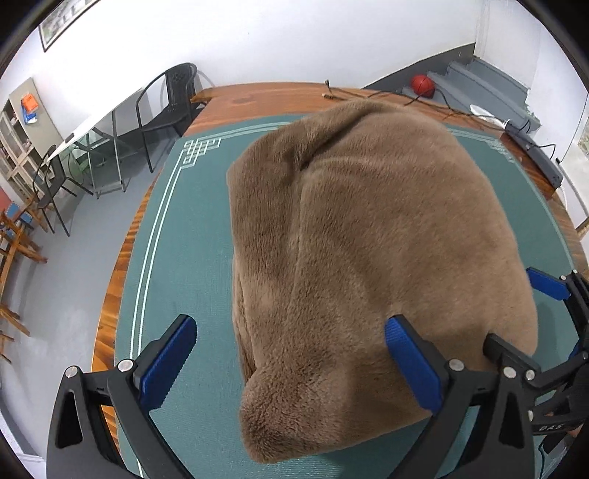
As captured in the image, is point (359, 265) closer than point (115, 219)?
Yes

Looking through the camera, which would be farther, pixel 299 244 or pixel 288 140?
pixel 288 140

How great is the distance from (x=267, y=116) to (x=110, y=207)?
1.772 metres

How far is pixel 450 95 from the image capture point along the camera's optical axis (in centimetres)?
105.2

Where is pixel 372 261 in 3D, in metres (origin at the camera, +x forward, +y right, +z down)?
(0.123, 0.046, 0.007)

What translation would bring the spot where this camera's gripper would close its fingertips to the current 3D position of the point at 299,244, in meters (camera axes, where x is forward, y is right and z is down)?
(0.003, 0.005, -0.038)

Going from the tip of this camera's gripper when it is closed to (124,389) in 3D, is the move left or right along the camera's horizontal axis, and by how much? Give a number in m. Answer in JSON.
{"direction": "left", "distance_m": 0.052}

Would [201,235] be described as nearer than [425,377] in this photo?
No

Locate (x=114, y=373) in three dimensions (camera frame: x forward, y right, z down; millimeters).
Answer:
(53, -62, 44)

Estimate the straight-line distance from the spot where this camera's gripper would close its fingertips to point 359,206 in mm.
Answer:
76

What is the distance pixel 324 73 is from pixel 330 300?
186.9 cm

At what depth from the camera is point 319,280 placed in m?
0.119

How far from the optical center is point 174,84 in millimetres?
1260

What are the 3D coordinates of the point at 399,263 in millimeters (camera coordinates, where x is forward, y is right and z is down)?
(120, 63, 8)

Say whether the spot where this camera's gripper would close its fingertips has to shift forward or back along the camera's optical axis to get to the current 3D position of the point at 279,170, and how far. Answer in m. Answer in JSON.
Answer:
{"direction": "forward", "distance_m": 0.034}

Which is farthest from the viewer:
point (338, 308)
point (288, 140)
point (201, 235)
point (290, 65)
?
point (290, 65)

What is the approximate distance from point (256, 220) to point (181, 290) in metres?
0.125

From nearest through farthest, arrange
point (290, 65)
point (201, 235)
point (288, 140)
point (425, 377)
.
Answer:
point (425, 377)
point (288, 140)
point (201, 235)
point (290, 65)

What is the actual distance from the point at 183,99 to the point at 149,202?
66.85 inches

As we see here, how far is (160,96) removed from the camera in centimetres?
135.6

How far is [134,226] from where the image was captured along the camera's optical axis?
10.73 inches

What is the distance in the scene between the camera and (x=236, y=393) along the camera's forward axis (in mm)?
160

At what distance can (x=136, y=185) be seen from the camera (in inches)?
59.36

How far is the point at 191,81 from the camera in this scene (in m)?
1.212

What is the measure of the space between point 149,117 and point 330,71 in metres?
1.601

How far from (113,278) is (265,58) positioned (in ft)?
5.771

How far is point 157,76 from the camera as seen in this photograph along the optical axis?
120.1cm
